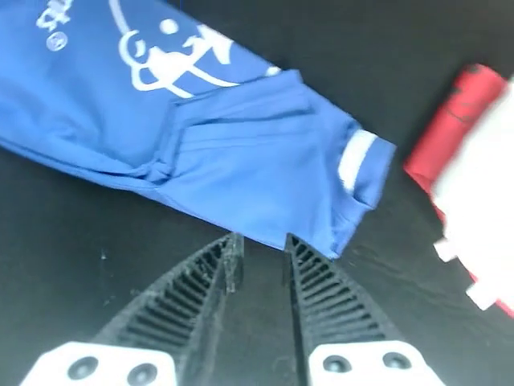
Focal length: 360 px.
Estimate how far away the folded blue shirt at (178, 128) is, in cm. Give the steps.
True size ≈ 13.8 cm
Edge pixels: (154, 199), (214, 30)
Size in pixels = √((214 - 154)² + (199 - 30)²) = 179 px
Distance from the camera = focal length × true size / size in pixels = 360 × 13.8 / 179 = 27.8 cm
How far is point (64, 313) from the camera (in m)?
0.281
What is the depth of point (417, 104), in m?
0.295
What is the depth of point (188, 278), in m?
0.105
